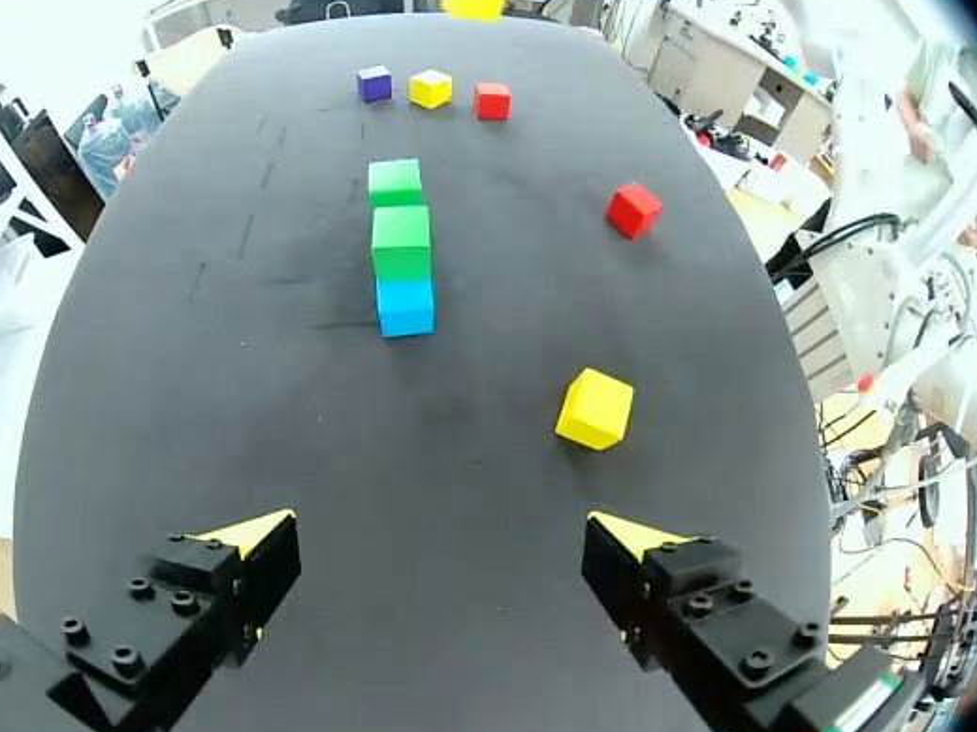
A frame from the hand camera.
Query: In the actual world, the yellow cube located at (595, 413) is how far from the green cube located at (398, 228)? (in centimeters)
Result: 14 centimetres.
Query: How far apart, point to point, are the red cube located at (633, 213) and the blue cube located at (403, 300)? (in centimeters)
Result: 19 centimetres.
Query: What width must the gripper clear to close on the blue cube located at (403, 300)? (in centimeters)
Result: 3 centimetres.
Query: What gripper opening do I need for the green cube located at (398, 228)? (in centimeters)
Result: 3 centimetres.
